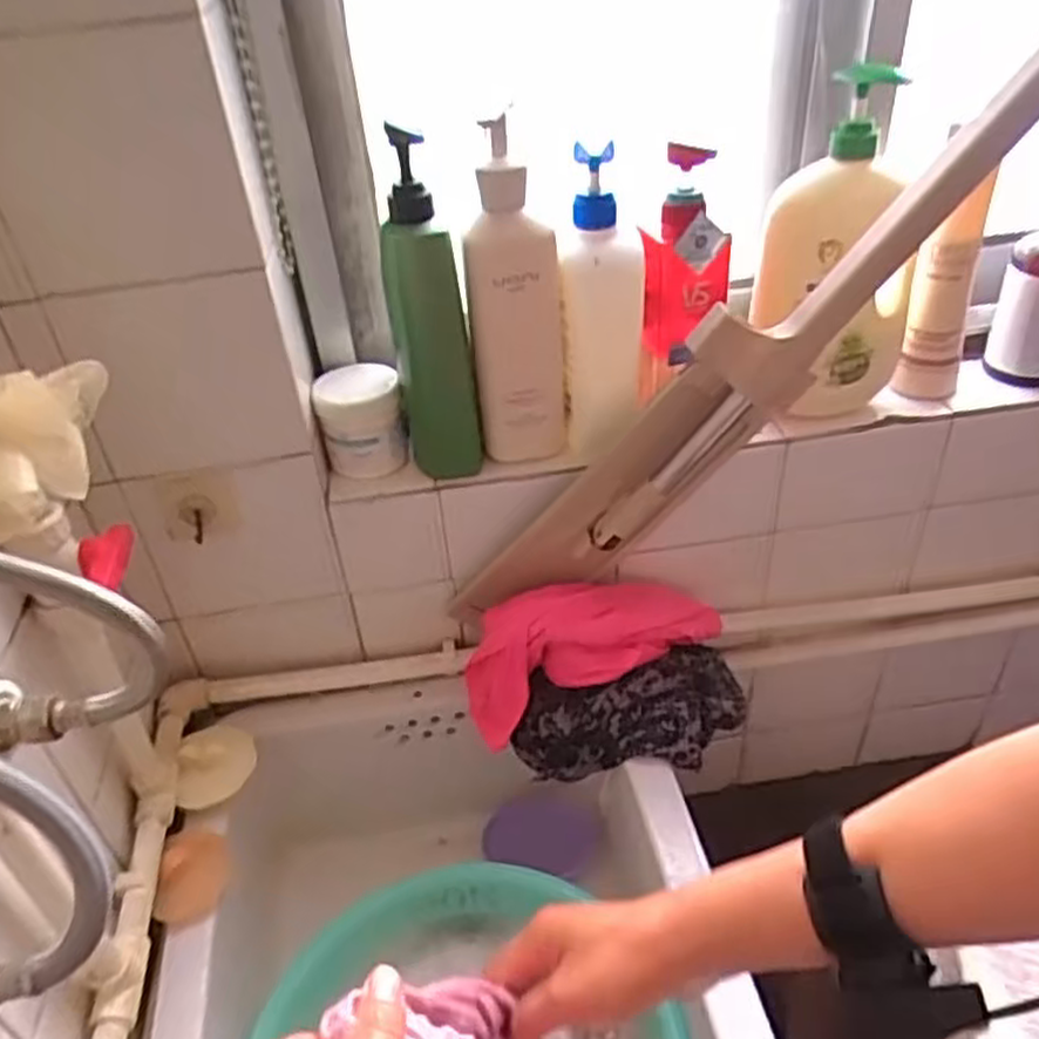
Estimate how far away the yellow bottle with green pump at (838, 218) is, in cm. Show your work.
Edge pixels: (861, 62), (811, 419)
Actual size ~ 29.0 cm
Apparent size = sqrt((861 - 811)**2 + (419 - 62)**2) = 360 px
Focal length ~ 870 px
Distance from the camera = focal length * actual size / apparent size = 870 * 29.0 / 360 = 70.1 cm
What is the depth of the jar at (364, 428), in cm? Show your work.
Edge pixels: (358, 362), (358, 480)
Actual size ~ 9.9 cm
Apparent size = 480 - 362 = 118 px
Distance from the camera = focal length * actual size / apparent size = 870 * 9.9 / 118 = 73.0 cm
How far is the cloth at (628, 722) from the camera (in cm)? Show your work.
Edge pixels: (511, 734), (746, 710)
Actual size ~ 21.0 cm
Apparent size = sqrt((746 - 511)**2 + (734 - 710)**2) = 236 px
Distance from the camera = focal length * actual size / apparent size = 870 * 21.0 / 236 = 77.4 cm
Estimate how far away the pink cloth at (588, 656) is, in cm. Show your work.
Edge pixels: (478, 732), (715, 609)
Actual size ~ 24.2 cm
Apparent size = sqrt((715 - 478)**2 + (732 - 609)**2) = 267 px
Distance from the camera = focal length * actual size / apparent size = 870 * 24.2 / 267 = 78.9 cm
